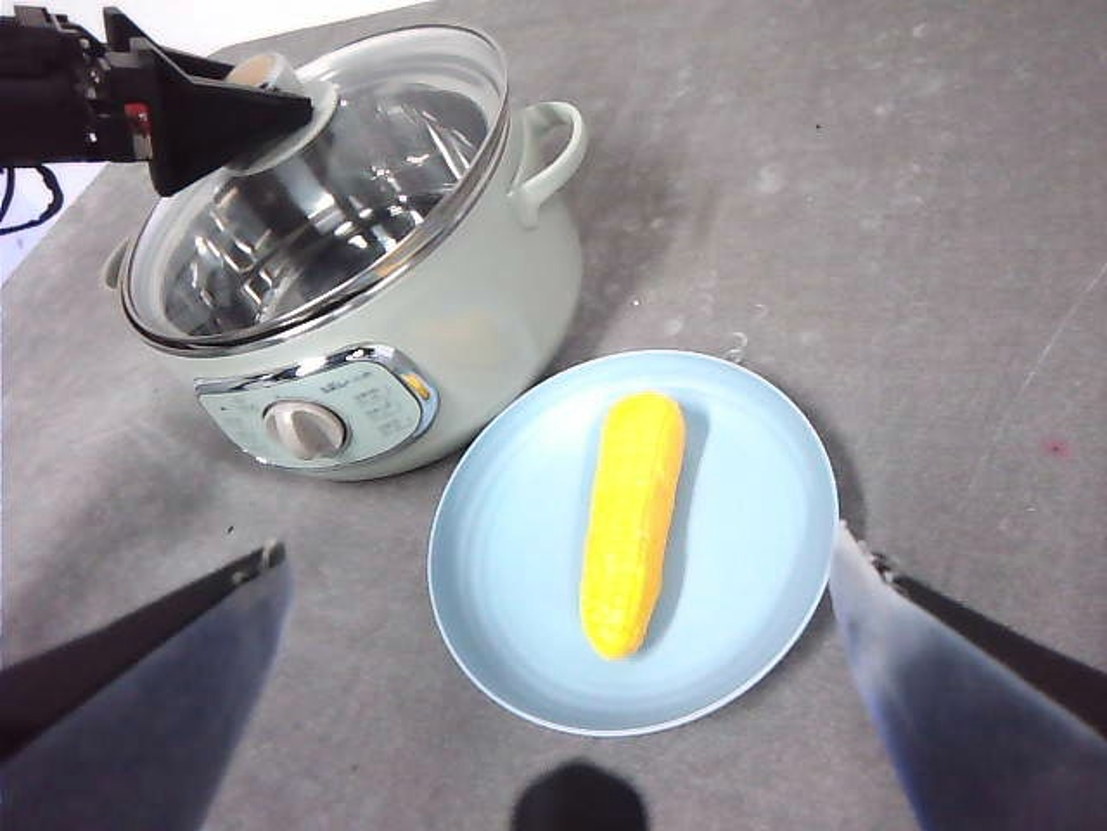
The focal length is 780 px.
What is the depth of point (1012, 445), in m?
0.350
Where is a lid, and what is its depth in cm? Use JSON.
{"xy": [409, 104], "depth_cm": 49.3}
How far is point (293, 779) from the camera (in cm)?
37.2
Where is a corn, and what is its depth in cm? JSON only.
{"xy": [633, 518], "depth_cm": 34.9}
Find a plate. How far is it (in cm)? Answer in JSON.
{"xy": [761, 452], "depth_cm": 38.4}
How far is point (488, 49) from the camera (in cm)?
42.1
